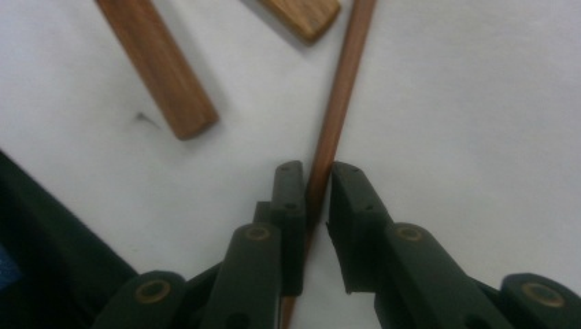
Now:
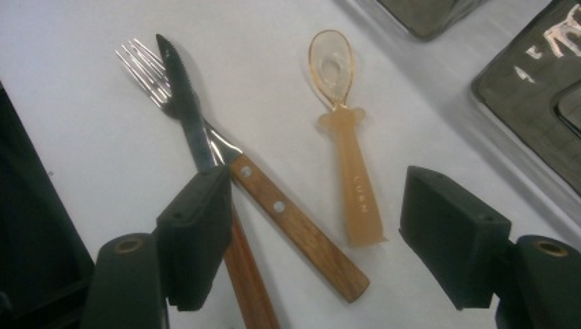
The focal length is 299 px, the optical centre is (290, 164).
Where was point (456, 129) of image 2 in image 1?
out of view
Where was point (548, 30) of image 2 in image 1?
out of view
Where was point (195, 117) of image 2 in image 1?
out of view
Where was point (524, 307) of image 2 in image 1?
on the gripper
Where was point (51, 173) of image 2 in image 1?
out of view
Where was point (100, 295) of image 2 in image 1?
on the gripper
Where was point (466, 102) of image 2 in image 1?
out of view
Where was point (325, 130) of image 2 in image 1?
out of view
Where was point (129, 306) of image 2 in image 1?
on the gripper
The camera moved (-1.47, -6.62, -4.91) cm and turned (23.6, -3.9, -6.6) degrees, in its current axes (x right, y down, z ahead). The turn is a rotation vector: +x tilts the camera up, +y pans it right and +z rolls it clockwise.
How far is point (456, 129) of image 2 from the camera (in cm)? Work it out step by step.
Same point in image 1: out of view, so can't triangulate
Estimated depth ≈ 17.9 cm
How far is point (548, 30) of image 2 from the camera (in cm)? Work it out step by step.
Same point in image 1: out of view, so can't triangulate
Estimated depth ≈ 12.7 cm
